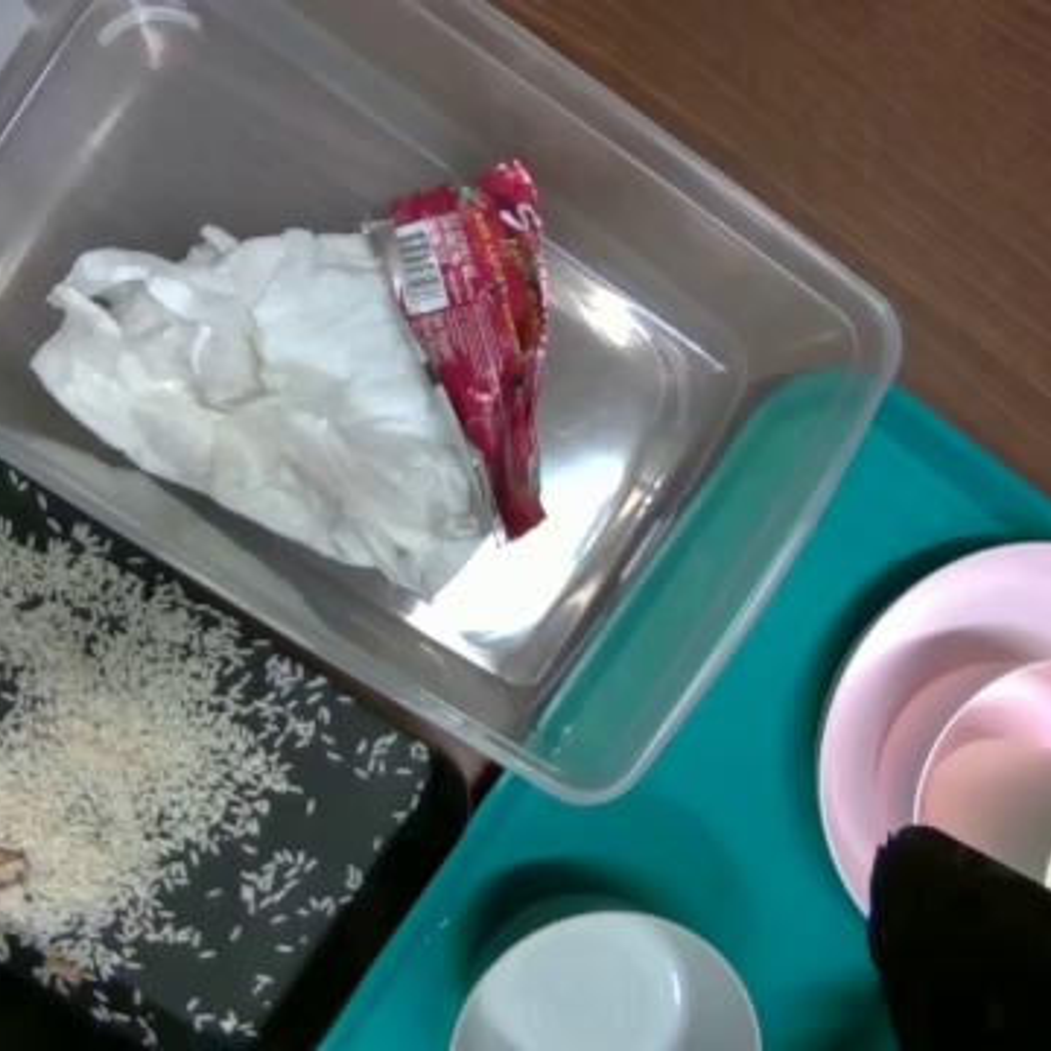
Report the depth value at the white bowl. In cm, please.
Answer:
39.6 cm
Give your best guess for how wide the white napkin is. In cm, please.
Answer:
15.2 cm
What's the camera's distance to the white napkin, in cm?
Answer:
33.9 cm
